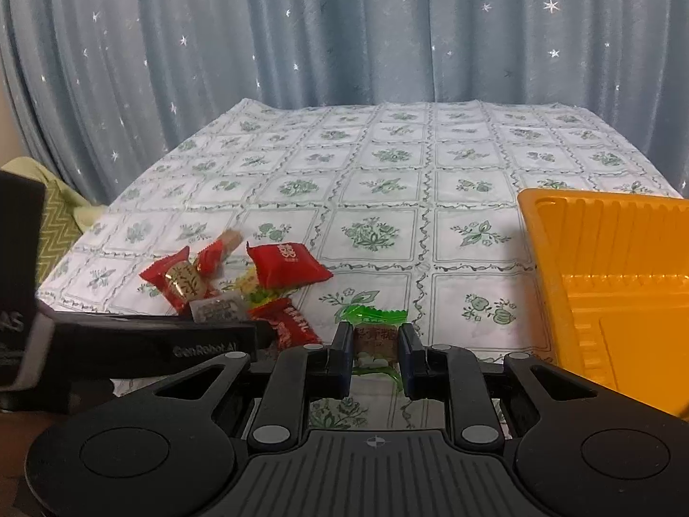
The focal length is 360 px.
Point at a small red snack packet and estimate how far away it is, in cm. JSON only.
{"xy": [284, 266], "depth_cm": 27.3}
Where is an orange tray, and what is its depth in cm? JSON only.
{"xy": [650, 283], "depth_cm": 23.8}
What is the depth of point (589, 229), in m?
0.243
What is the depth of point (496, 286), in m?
0.265
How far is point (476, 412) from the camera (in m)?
0.063
